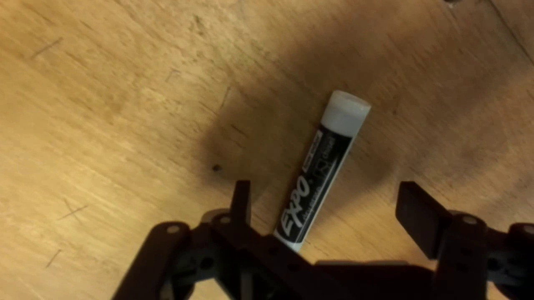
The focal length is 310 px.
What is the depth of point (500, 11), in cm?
12.9
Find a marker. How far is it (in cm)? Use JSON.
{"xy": [347, 109], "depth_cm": 12.7}
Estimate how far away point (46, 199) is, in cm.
16.3
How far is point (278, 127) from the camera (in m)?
0.149
